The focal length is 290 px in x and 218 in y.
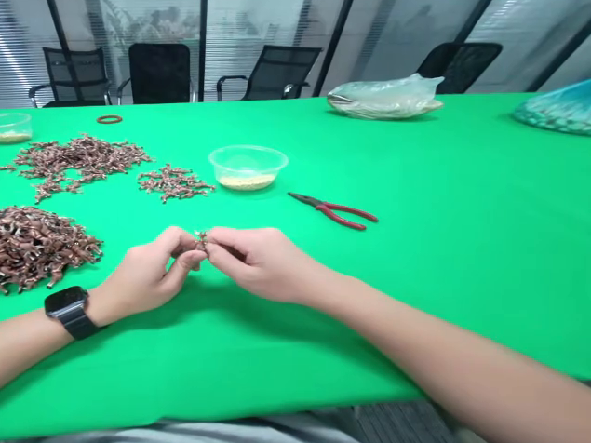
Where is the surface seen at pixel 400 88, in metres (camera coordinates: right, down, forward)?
(0.282, -0.519, 1.064)

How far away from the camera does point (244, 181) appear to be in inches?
21.07

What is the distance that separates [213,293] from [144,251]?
11.4 cm

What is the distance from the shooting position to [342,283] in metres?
0.288

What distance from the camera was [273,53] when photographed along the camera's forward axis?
2138 millimetres

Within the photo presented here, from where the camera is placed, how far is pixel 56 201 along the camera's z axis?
1.327ft

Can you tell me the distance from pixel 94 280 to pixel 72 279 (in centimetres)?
2.7

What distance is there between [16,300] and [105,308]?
14.2cm

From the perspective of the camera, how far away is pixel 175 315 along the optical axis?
0.283 m

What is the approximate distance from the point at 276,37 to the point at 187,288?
5.535m

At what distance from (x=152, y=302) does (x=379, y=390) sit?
235mm

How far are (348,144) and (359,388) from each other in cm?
77.7

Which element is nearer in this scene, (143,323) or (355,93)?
(143,323)

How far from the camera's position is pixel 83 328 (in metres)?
0.215

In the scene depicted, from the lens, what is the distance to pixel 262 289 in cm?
26.3

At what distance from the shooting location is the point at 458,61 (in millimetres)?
1808

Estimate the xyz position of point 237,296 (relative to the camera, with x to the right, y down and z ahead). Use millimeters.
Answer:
(-62, 112, 327)

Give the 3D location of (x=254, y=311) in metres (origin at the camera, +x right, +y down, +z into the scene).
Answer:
(-0.042, 0.129, 0.318)

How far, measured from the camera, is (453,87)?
1937 millimetres
